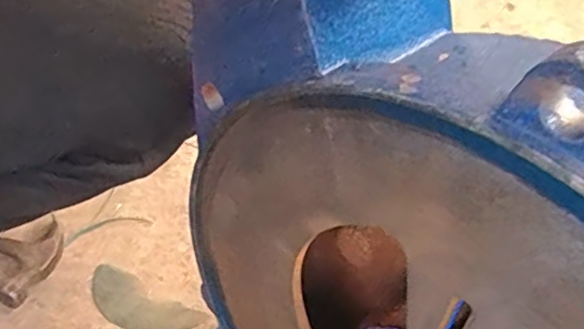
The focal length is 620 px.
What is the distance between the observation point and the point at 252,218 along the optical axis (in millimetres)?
411

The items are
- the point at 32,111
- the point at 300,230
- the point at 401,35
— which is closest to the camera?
the point at 401,35

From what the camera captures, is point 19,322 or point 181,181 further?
point 181,181

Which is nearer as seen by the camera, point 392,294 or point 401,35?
point 401,35

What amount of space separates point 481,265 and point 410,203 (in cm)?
4.3

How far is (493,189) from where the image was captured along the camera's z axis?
257mm

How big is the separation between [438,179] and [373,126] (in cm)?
3.9

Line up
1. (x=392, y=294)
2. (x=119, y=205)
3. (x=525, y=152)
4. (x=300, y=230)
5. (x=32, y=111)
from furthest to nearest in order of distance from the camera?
1. (x=119, y=205)
2. (x=392, y=294)
3. (x=32, y=111)
4. (x=300, y=230)
5. (x=525, y=152)

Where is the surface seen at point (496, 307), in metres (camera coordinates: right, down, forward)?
(0.095, 0.067, 0.287)

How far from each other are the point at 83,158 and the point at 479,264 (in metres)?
0.323

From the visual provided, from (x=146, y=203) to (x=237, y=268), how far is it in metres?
0.386

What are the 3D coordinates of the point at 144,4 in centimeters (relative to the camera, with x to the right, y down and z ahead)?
(-11.1, -12.1, 47.0)

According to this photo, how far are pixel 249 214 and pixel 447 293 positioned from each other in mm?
152

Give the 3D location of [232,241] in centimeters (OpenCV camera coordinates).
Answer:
(-4.4, 5.7, 44.5)

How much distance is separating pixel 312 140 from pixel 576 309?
0.486ft

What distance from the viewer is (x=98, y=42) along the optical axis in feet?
1.473

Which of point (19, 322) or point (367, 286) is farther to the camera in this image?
point (19, 322)

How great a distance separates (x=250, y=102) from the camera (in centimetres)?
35.9

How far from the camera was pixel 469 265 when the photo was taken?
0.287 metres

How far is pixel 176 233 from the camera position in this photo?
0.786 meters

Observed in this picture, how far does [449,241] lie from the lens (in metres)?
0.289

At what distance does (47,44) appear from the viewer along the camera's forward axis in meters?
0.433

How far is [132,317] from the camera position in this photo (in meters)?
0.684
